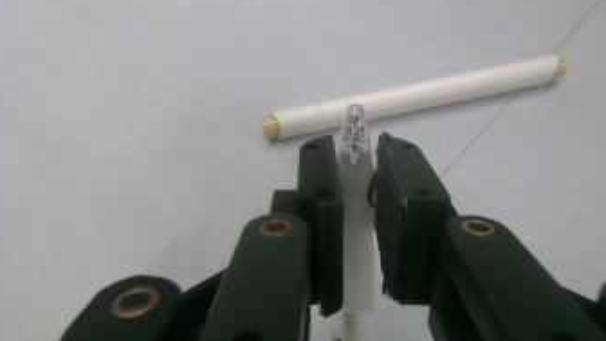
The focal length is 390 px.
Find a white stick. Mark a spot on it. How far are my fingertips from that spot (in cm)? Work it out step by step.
Where the fingertips would meet: pixel (345, 190), depth ≈ 10.8 cm
White stick: pixel (415, 98), depth ≈ 18.4 cm
Forward = object depth - fingertip depth = 18.4 - 10.8 = 7.6 cm
Right of the fingertips ≈ 3.6 cm
Down from the fingertips ≈ -4.7 cm
Distance = √(forward² + right² + down²) = √(7.6² + 3.6² + (-4.7)²) = 9.6 cm
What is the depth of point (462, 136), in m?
0.185
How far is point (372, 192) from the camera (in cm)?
10.2
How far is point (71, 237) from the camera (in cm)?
17.8
